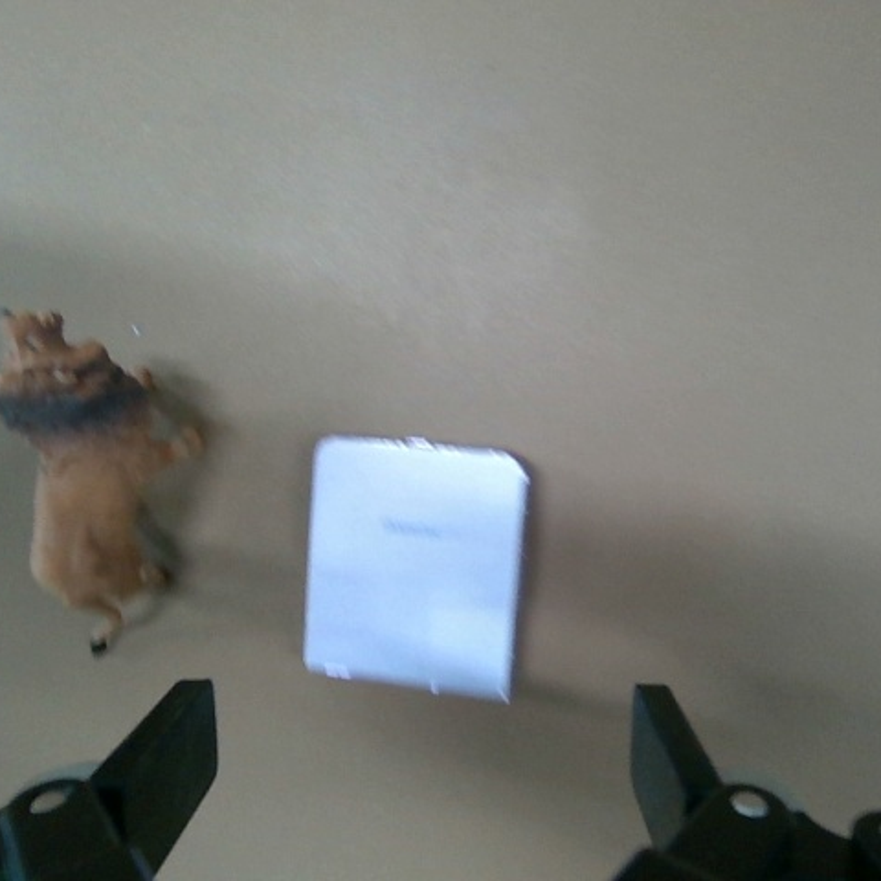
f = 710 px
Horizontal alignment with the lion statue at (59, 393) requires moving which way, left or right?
left
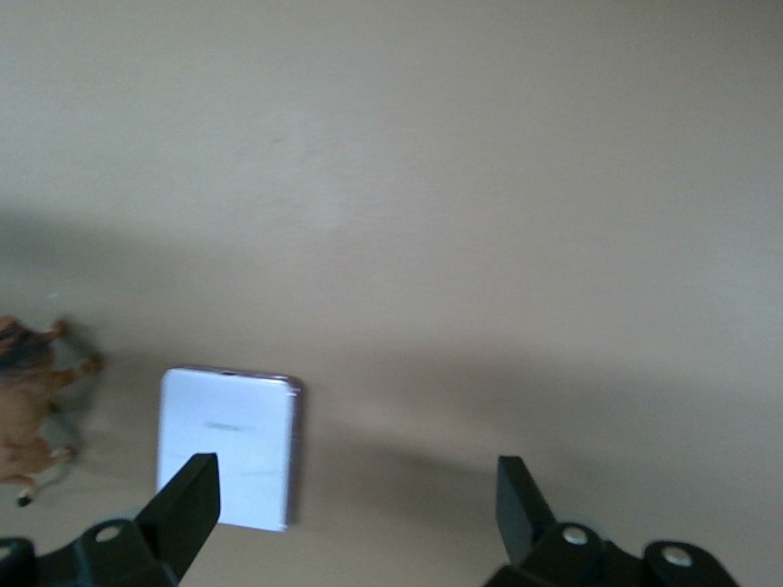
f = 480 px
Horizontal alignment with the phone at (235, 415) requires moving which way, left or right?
left
